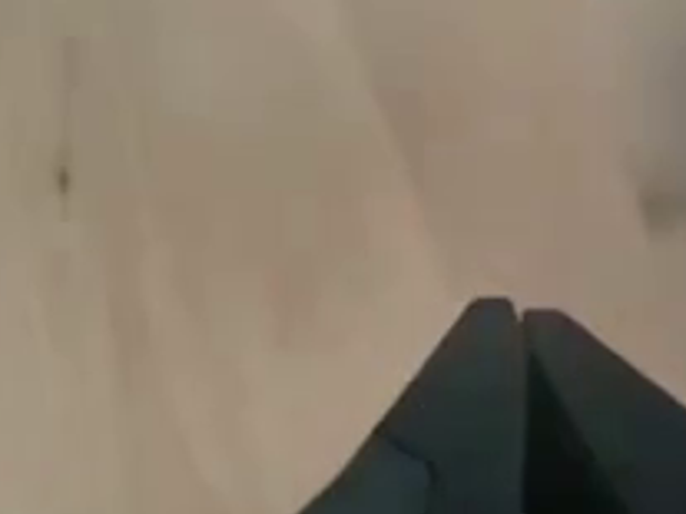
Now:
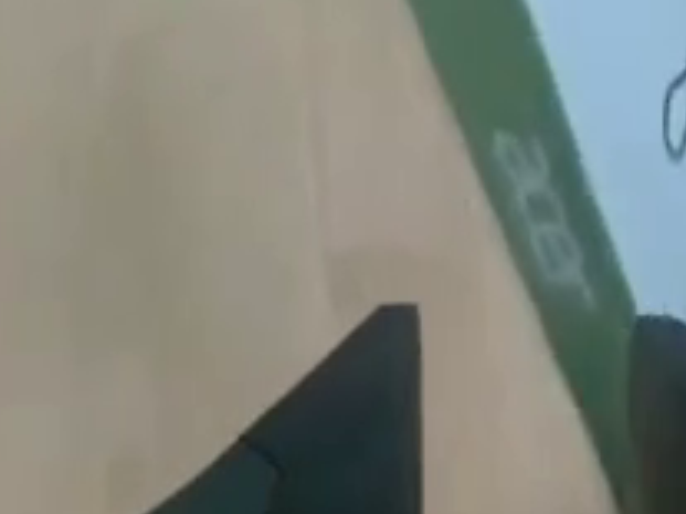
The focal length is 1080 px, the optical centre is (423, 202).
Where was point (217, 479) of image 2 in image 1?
on the gripper
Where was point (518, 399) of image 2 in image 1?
out of view
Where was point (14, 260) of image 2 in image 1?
out of view
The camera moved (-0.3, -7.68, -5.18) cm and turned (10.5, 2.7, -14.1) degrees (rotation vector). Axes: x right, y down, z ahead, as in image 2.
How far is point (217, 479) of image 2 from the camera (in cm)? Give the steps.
Match in image 1: it moves with the camera, so can't triangulate
Depth by eye ~ 6.8 cm
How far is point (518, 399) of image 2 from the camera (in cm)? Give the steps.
Match in image 1: out of view, so can't triangulate
Depth by eye ~ 31.0 cm
